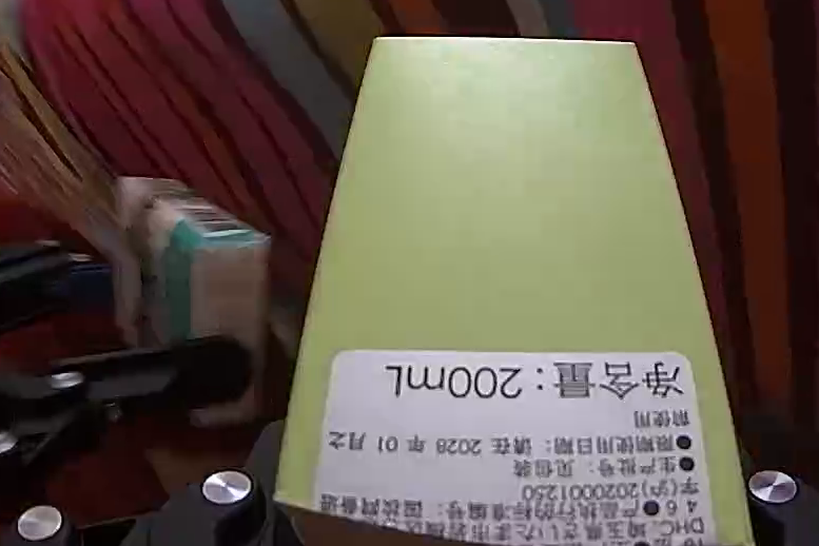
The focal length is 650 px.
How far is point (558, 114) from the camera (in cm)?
10.6
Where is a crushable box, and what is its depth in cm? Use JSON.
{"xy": [506, 285], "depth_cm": 8.4}
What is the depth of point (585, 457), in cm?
6.8
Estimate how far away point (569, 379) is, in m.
0.075
